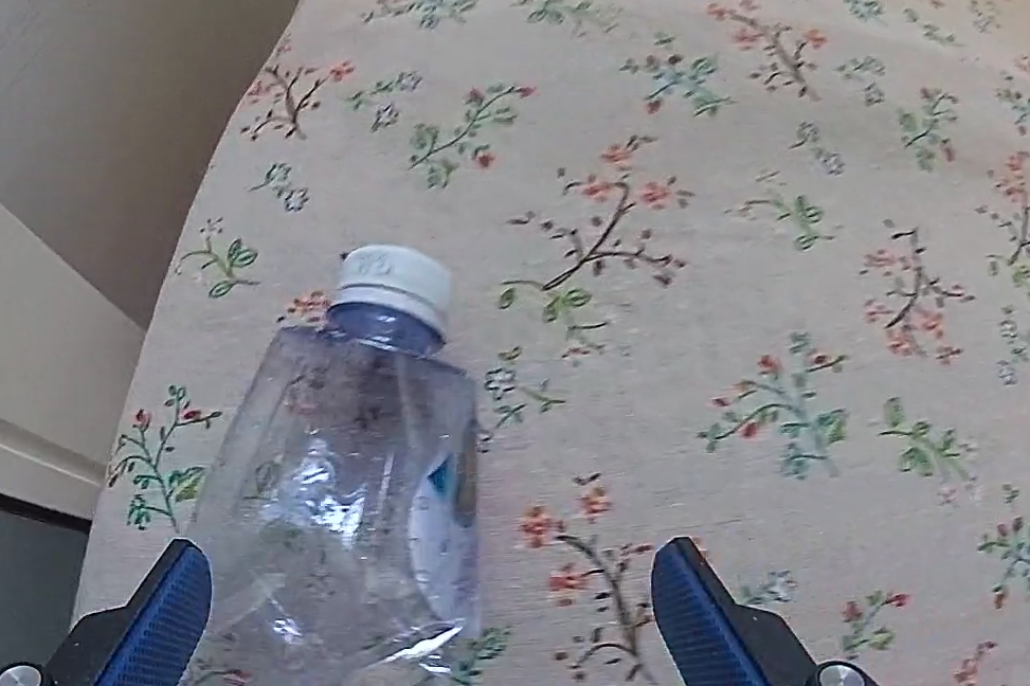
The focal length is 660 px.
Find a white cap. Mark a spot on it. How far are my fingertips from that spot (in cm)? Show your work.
Where the fingertips would meet: pixel (434, 551), depth ≈ 13.1 cm
White cap: pixel (379, 273), depth ≈ 16.6 cm
Forward = object depth - fingertip depth = 16.6 - 13.1 = 3.5 cm
Right of the fingertips ≈ -1.4 cm
Down from the fingertips ≈ -6.2 cm
Distance = sqrt(forward^2 + right^2 + down^2) = sqrt(3.5^2 + (-1.4)^2 + (-6.2)^2) = 7.3 cm
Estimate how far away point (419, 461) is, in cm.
16.5
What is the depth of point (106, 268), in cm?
36.7
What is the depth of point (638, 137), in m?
0.214
